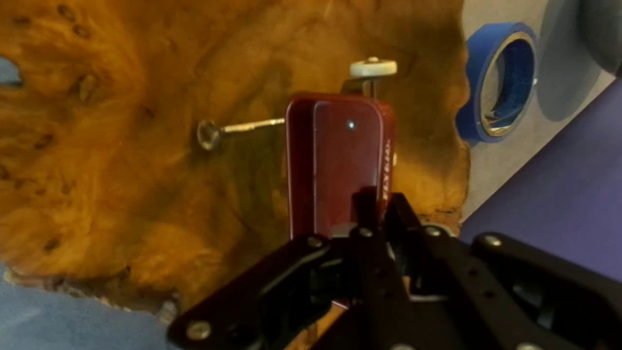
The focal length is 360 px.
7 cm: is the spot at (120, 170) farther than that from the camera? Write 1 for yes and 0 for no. 1
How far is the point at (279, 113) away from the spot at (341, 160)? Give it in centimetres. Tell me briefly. Roughly 4.4 cm in a straight line.
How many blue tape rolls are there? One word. One
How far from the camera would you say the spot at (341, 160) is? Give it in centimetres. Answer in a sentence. It's roughly 16.8 cm from the lens.
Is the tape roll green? No, it's blue.
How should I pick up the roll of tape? Grip it gently by its ring wall, with one finger inside the hole and one outside.
